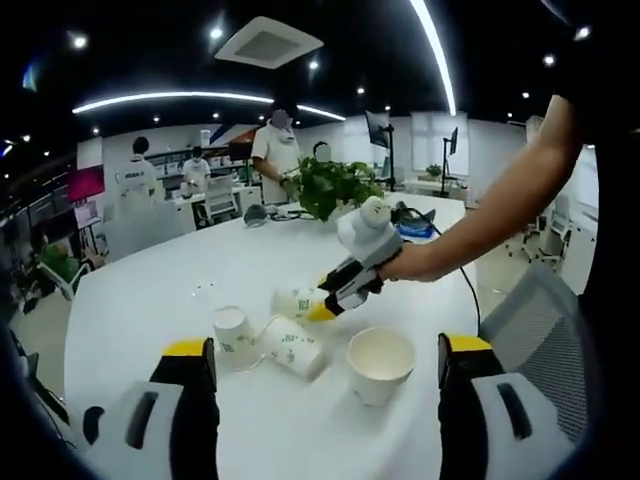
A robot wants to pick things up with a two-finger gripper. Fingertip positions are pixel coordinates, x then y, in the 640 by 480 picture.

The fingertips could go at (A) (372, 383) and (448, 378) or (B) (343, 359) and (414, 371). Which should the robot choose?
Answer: B

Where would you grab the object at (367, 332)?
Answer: [[340, 361], [416, 373]]

